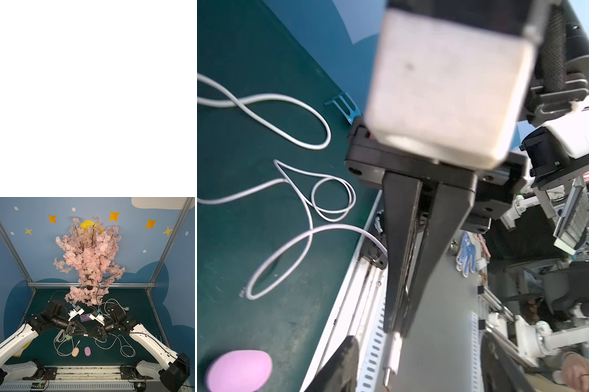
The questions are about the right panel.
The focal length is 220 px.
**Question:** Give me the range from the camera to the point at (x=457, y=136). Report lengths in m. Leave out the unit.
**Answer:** 0.047

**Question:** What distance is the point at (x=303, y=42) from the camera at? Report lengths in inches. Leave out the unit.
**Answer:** 22.8

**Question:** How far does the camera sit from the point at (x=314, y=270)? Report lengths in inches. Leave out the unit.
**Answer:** 14.8

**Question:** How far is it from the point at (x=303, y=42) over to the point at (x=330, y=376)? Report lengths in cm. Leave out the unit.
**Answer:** 66.9

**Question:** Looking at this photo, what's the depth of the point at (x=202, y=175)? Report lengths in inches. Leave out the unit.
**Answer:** 12.9

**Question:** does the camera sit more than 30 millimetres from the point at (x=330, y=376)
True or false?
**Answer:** true

